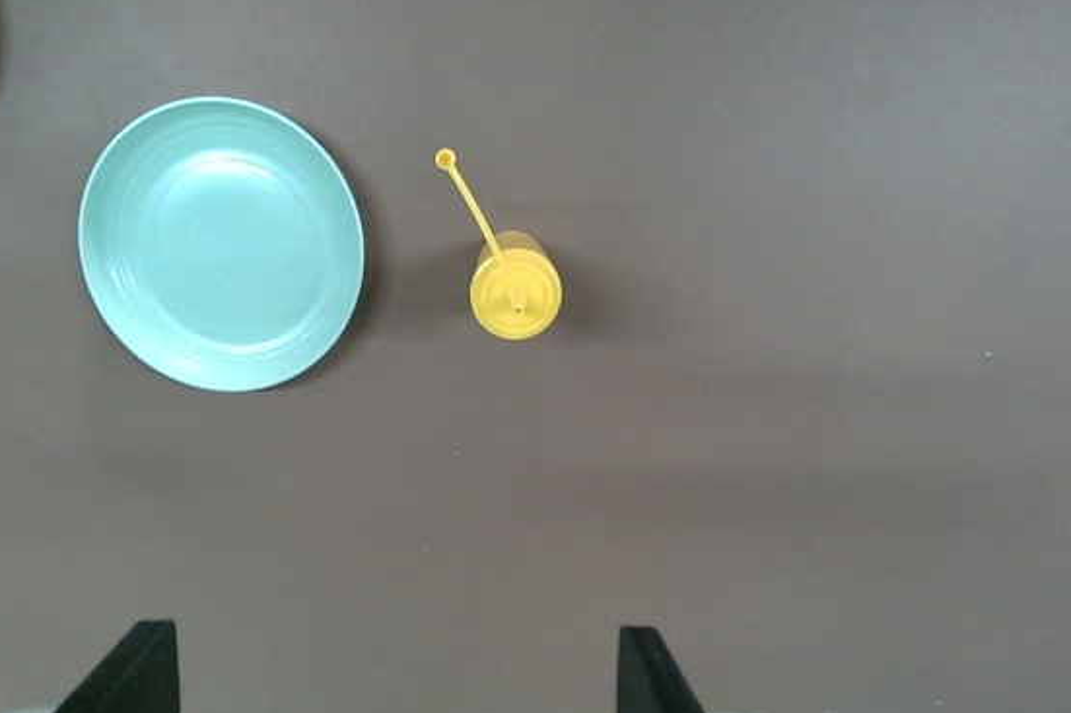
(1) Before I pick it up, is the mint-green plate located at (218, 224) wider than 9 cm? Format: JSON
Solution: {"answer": true}
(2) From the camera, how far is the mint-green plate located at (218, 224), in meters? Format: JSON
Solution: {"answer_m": 0.528}
